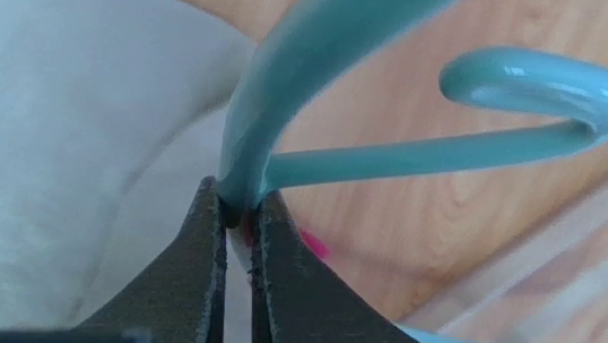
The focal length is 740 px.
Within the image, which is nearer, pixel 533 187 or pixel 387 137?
pixel 387 137

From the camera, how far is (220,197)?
0.13 meters

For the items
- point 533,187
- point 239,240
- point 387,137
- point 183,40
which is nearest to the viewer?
point 239,240

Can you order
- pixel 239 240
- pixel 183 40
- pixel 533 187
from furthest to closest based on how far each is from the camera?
pixel 533 187 > pixel 183 40 > pixel 239 240

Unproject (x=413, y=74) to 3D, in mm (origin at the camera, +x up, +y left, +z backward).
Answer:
(43, -47, -323)

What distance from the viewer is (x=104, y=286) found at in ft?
1.00

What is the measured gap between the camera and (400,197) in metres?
0.37

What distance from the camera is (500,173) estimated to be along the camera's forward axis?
1.290 feet

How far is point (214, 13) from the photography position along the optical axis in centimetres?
25.8

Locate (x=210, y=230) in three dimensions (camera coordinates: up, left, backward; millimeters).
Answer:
(-9, 15, -118)

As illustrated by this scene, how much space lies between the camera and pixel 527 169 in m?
0.40

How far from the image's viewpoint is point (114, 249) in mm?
298

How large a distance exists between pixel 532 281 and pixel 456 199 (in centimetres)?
11.8

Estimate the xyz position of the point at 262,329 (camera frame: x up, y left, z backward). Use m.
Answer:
(-0.017, 0.005, -0.082)

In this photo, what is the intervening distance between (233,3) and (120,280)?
127 mm

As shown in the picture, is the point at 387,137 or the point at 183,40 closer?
the point at 183,40

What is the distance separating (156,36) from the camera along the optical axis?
25.3cm

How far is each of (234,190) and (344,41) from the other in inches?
1.60

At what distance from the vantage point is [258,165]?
0.412 feet

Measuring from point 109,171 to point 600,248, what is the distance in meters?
0.34

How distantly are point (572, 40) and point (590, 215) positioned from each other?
119 millimetres

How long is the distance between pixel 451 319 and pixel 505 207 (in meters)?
0.07
